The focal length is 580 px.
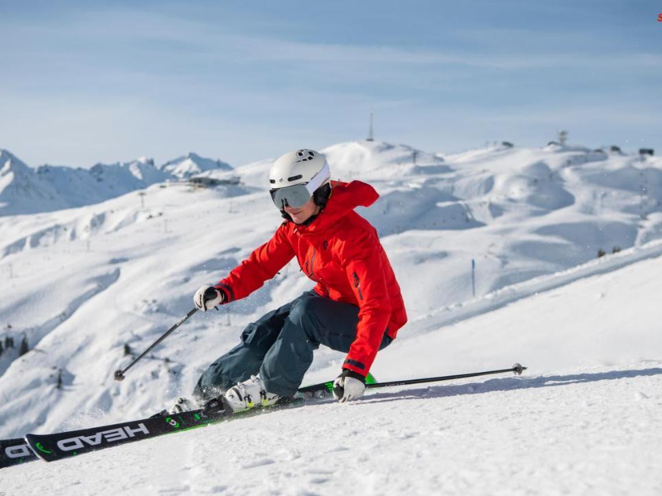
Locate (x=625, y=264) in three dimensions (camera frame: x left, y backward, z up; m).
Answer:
(-6.84, -13.28, -0.38)

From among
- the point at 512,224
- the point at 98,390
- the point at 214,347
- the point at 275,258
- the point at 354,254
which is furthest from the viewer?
the point at 512,224

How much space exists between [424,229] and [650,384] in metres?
57.0

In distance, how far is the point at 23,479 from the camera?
312 cm

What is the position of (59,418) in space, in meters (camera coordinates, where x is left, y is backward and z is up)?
(17.95, -38.50, -11.29)

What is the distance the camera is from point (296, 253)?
4767 mm

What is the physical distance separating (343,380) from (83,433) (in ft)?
5.85

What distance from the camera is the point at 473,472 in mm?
2070

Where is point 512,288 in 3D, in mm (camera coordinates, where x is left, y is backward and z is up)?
(-3983, -12583, -884)

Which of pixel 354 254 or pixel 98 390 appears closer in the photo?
pixel 354 254

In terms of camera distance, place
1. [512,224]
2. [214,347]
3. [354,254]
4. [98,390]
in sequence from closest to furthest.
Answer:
[354,254] → [214,347] → [98,390] → [512,224]

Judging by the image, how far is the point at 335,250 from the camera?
4.21 metres

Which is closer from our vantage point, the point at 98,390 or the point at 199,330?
the point at 199,330

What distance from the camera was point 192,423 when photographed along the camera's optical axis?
4.20 m

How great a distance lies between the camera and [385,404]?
3963mm

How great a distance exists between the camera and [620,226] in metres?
67.1

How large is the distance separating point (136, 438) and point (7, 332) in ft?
197

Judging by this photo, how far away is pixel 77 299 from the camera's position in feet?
175

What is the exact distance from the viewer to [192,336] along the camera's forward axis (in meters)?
30.9

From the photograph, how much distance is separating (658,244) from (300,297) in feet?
42.1

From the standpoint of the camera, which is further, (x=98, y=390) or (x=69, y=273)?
(x=69, y=273)

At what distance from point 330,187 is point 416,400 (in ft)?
5.54

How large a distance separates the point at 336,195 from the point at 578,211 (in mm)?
77020
